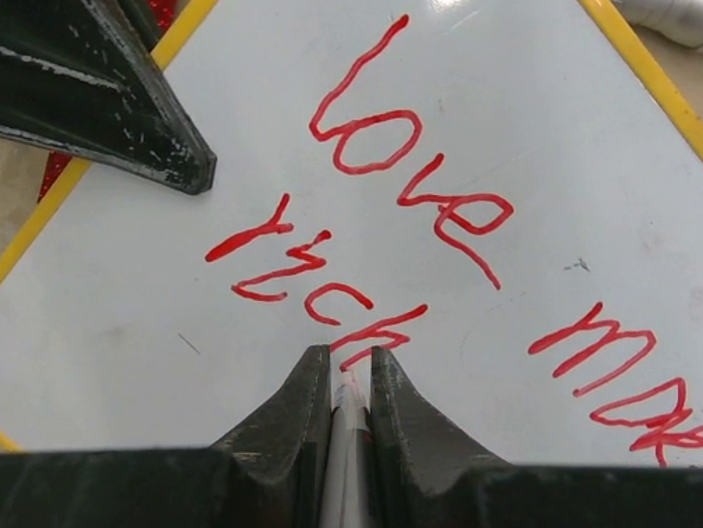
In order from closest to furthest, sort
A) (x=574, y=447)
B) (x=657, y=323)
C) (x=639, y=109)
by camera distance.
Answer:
(x=639, y=109)
(x=657, y=323)
(x=574, y=447)

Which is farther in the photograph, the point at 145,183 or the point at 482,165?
the point at 145,183

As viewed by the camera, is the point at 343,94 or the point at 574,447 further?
the point at 574,447

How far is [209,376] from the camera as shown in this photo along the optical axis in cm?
20.6

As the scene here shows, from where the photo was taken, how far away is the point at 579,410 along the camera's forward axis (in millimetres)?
186

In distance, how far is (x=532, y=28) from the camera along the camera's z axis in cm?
14.8

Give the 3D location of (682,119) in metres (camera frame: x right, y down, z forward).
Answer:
(0.090, -0.039, 0.149)

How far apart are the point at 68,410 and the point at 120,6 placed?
0.503 ft

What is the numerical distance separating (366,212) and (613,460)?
0.410 ft

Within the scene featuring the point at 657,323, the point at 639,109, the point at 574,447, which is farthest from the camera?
the point at 574,447

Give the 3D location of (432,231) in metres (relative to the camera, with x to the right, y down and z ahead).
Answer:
(0.025, -0.010, 0.173)

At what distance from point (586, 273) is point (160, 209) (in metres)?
0.14

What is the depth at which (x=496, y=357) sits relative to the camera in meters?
0.18

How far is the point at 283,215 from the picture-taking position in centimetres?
18.0

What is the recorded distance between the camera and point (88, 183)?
0.19 m

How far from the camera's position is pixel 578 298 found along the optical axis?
0.565ft

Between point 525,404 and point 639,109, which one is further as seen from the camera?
point 525,404

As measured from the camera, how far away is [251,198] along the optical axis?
0.18 m

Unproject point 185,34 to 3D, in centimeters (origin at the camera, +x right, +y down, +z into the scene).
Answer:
(-4.9, -6.8, 16.4)

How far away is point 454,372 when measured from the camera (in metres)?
0.19

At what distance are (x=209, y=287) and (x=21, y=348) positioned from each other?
0.09 meters

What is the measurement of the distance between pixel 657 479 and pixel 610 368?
162 millimetres
